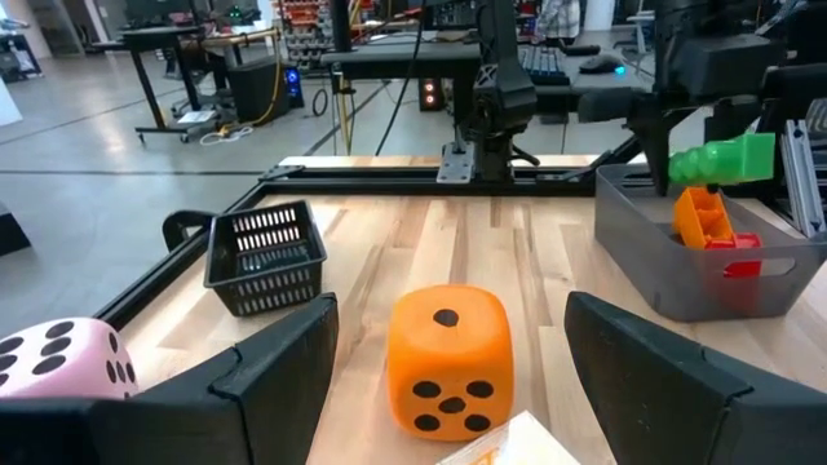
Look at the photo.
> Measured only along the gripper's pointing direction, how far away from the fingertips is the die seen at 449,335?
The die seen at 449,335 is 13.2 centimetres ahead.
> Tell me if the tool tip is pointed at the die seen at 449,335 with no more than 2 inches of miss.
no
